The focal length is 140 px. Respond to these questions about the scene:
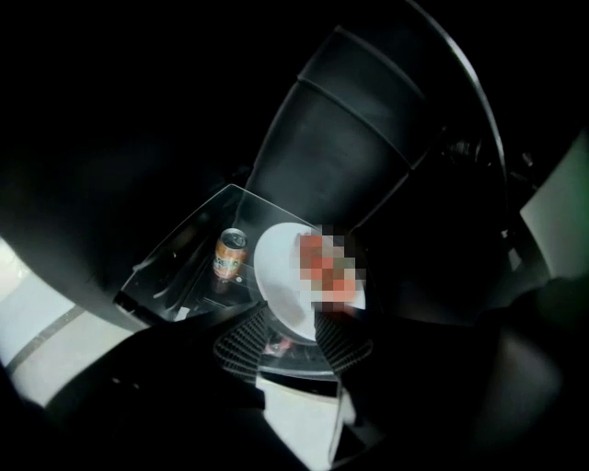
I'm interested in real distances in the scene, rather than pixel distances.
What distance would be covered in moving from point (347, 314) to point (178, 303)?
29.5cm

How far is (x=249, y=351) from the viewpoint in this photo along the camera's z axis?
0.069 metres

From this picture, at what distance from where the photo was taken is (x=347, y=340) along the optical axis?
5.9 centimetres

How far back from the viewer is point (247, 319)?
2.88 inches

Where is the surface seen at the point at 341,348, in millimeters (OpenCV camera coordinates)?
(26, 63, 63)

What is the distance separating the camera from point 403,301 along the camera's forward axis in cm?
16.9

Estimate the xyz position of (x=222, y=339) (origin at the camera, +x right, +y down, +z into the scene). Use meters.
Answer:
(-0.033, 0.049, 0.051)

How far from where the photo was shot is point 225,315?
67 mm

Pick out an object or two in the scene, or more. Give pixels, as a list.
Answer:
- white plate [282, 275]
- orange drink can [230, 256]
- glass shelf [179, 261]

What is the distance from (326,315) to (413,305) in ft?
0.578

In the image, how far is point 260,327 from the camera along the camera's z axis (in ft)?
0.279

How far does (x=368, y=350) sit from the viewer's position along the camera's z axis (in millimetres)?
45

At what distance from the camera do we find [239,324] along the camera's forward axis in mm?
66
